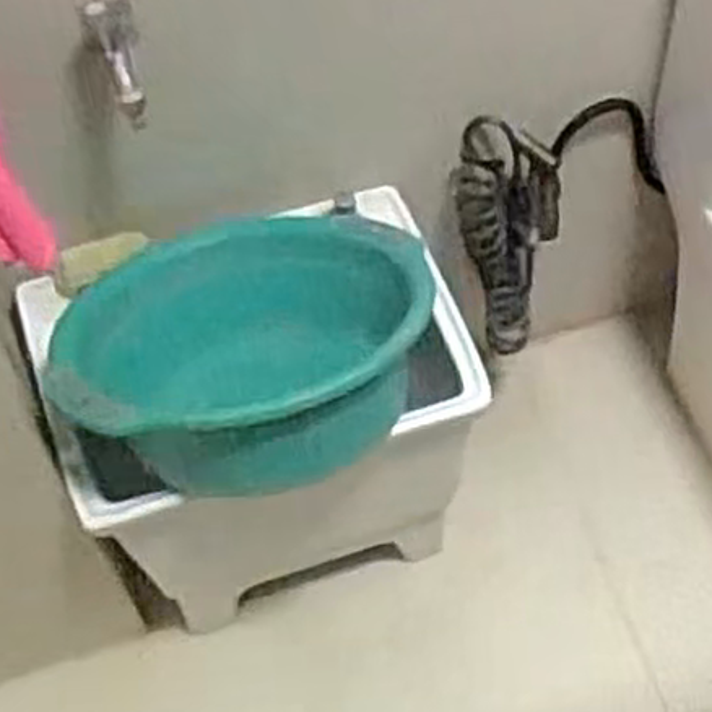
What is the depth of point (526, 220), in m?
1.370
